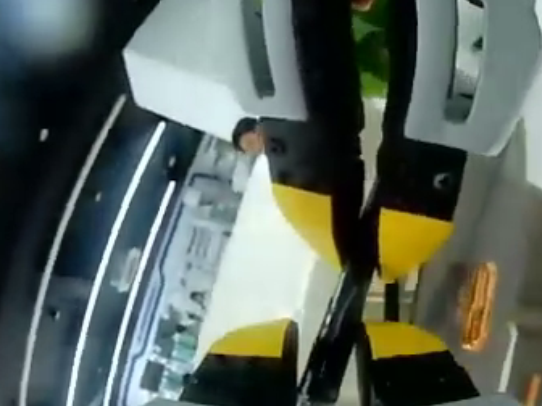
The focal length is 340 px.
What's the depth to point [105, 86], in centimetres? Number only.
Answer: 296.2
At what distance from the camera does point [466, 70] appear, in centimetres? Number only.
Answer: 5.7
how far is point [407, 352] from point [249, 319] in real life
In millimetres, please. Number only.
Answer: 153
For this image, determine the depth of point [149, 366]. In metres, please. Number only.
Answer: 4.698
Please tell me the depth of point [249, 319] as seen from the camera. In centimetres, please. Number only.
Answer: 21.8
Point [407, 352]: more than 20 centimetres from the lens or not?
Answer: nope
